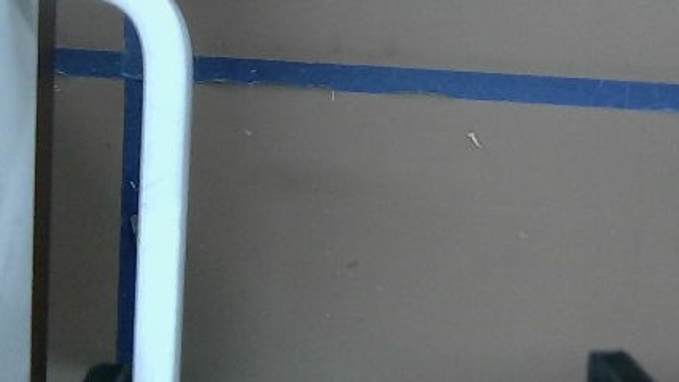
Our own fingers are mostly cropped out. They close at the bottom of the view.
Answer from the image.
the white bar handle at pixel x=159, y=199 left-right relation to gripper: Left.
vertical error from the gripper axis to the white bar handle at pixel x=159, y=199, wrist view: Up by 4.4 cm.
